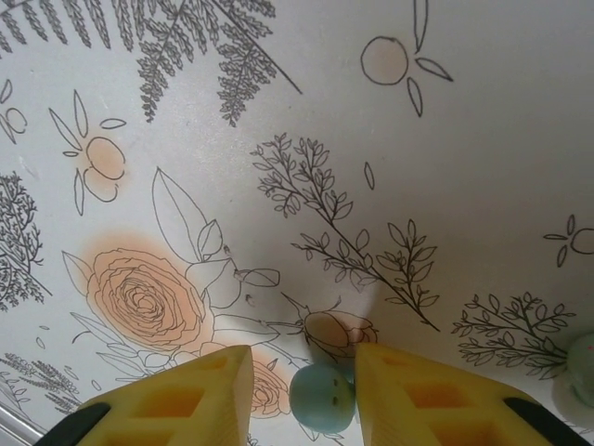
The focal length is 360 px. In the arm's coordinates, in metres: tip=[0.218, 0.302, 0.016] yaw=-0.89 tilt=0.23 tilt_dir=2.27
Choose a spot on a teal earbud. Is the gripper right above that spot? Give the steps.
Teal earbud: pixel (322, 399)
Spot straight below the gripper: (308, 344)
Error right in the image ≈ 0.006 m
Error up in the image ≈ -0.007 m
Image right, in the arm's axes = (cos(yaw), sin(yaw)) = (cos(-0.89), sin(-0.89)) = (0.629, -0.777)
Image up, in the arm's axes = (-sin(yaw), cos(yaw)) = (0.777, 0.629)
Move = error right · image right + error up · image up = 0.006 · (0.629, -0.777) + (-0.007) · (0.777, 0.629) = (-0.002, -0.009) m
Target = tip + move = (0.218, 0.302) + (-0.002, -0.009) = (0.216, 0.293) m
Distance to move = √((-0.002)² + (-0.009)²) = 0.009 m
Lined up (within 0.02 m)? 0.009 < 0.02, so yes
